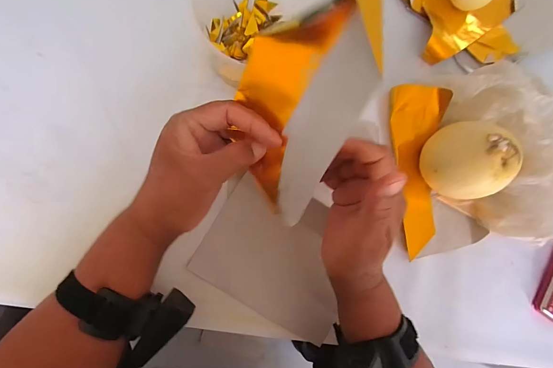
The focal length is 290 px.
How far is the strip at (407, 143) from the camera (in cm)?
33.9
